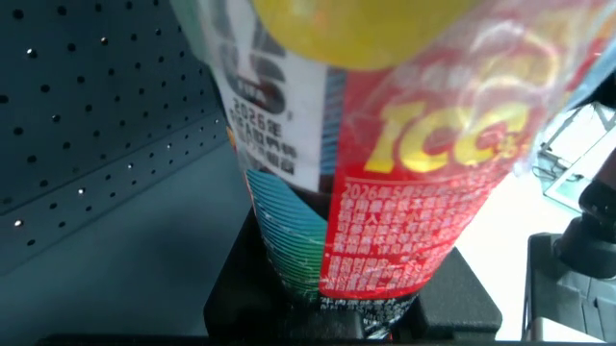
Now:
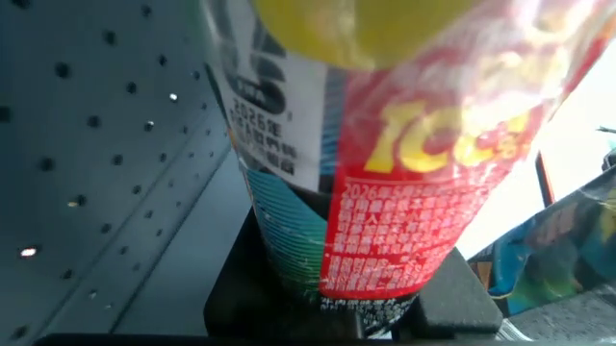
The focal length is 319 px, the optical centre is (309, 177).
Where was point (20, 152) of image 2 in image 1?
[137, 80]
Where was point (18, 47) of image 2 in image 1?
[151, 47]
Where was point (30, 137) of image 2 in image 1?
[141, 77]
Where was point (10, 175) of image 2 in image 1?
[131, 86]
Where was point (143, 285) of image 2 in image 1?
[152, 183]
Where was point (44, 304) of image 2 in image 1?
[116, 147]
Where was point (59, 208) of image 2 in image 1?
[138, 109]
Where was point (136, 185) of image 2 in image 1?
[168, 121]
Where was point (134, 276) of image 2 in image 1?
[150, 171]
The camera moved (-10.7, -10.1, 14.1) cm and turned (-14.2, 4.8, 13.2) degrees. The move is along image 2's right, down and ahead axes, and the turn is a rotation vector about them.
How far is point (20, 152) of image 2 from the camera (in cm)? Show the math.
Same point in image 1: (137, 80)
Lens distortion: small
Without the rotation = (137, 80) rotated by (14.2, -4.8, -13.2) degrees = (50, 31)
Shift in y = 31 - 152 = -121 px
Pixels from centre = 31 - 177 = -146 px
Depth = (focal length · move down - pixels from centre · move ahead) / shift = (319 · (-10.1) - (-146) · 14.1) / (-121) = (-3221.9 - (-2058.6)) / (-121) = -1163.3 / (-121) = 9.6 cm
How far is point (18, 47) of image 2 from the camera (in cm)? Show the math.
Same point in image 1: (151, 47)
Lens distortion: small
Without the rotation = (151, 47) rotated by (14.2, -4.8, -13.2) degrees = (50, -14)
Shift in y = -14 - 47 = -61 px
Pixels from centre = -14 - 177 = -191 px
Depth = (focal length · move down - pixels from centre · move ahead) / shift = (319 · (-10.1) - (-191) · 14.1) / (-61) = (-3221.9 - (-2693.1)) / (-61) = -528.8 / (-61) = 8.7 cm
